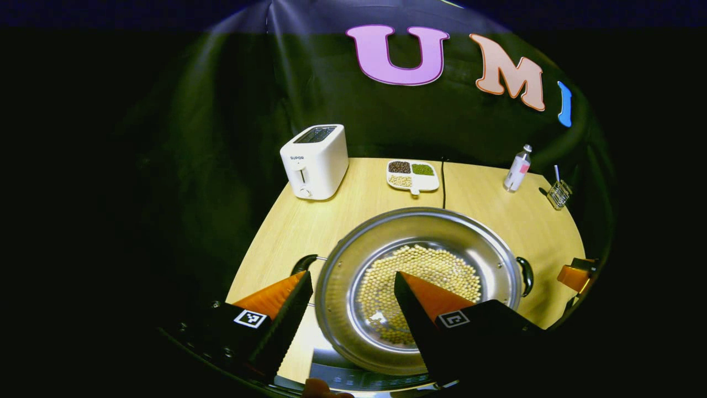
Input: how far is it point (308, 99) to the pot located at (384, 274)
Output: approximately 25.0 inches
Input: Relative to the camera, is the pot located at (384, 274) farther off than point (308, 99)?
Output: no
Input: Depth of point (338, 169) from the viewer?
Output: approximately 18.3 inches
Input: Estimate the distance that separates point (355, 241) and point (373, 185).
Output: approximately 12.0 inches
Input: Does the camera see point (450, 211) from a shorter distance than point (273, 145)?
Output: yes
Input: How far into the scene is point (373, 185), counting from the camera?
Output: approximately 19.6 inches
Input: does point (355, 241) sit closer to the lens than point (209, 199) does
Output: yes
